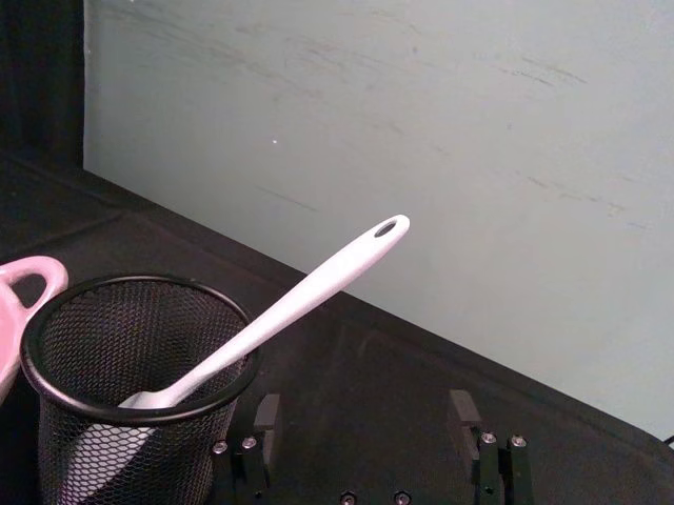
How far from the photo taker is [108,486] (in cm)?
15.9

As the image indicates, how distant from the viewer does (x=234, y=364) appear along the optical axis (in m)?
0.19

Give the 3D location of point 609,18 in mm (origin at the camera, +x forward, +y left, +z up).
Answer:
(533, -353, 305)

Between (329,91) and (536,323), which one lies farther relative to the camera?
(536,323)

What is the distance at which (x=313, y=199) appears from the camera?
75.2 centimetres

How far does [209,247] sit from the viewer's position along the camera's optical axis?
42.7 cm

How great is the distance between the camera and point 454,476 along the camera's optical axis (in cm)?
28.9

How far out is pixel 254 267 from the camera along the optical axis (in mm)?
421

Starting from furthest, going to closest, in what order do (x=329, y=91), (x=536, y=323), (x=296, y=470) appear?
1. (x=536, y=323)
2. (x=329, y=91)
3. (x=296, y=470)

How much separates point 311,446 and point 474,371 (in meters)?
0.18

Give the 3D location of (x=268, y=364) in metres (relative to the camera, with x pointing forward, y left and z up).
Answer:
(0.326, 0.054, -0.088)

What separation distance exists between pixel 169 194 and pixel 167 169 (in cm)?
5.0

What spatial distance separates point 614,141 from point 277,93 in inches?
20.50

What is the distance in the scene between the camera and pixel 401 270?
2.474 ft

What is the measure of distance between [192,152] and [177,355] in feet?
2.12

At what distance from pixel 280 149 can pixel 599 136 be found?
49.8cm

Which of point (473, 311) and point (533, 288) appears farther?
point (473, 311)

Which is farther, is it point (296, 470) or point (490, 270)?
point (490, 270)

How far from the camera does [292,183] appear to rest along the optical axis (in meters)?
0.75

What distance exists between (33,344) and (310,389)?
19.8 centimetres

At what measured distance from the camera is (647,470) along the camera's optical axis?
13.53 inches

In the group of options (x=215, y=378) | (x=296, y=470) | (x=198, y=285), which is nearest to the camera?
(x=215, y=378)

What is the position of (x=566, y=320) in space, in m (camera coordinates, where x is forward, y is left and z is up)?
(0.702, -0.391, -0.115)
